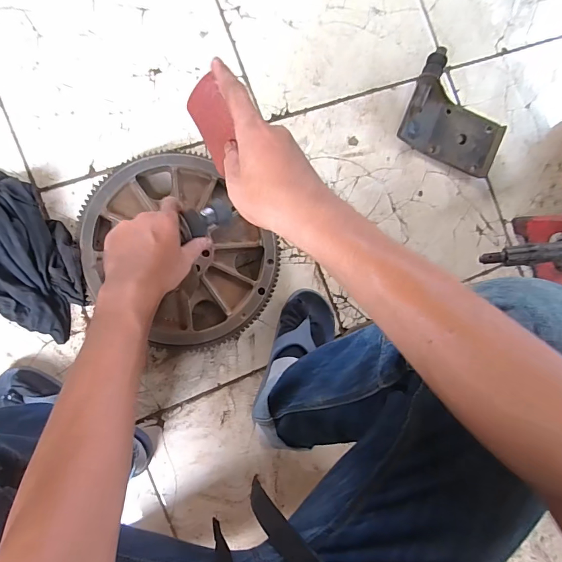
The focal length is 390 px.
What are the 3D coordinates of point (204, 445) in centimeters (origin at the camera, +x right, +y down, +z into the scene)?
(-13.0, 27.9, 61.7)

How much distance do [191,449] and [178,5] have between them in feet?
2.489

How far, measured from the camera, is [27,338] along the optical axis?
1.860ft

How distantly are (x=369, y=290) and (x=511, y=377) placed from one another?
3.61 inches

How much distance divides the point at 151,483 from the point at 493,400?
55.6 cm

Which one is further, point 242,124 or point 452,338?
point 242,124

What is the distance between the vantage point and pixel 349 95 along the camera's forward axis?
30.64 inches

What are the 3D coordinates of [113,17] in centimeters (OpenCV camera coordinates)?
(-28.7, -43.7, 67.9)

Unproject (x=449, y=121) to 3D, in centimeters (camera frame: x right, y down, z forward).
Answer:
(31.3, -29.4, 81.2)

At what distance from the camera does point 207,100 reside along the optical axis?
34.6cm

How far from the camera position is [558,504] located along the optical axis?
0.715 ft

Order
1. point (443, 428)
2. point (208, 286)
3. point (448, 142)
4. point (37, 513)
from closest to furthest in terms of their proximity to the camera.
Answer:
point (37, 513)
point (443, 428)
point (208, 286)
point (448, 142)

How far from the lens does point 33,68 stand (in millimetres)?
632

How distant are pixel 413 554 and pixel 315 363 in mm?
237

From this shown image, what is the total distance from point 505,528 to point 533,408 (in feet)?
0.481

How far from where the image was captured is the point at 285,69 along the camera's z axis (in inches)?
29.39

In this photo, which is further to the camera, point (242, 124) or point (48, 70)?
point (48, 70)

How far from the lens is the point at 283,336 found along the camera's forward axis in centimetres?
63.1

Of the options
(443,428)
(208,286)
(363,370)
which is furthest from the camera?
(208,286)

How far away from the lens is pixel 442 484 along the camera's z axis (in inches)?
11.83

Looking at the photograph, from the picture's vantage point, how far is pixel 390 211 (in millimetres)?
776

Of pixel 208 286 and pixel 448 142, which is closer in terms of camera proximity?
pixel 208 286

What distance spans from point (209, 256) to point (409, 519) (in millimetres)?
447
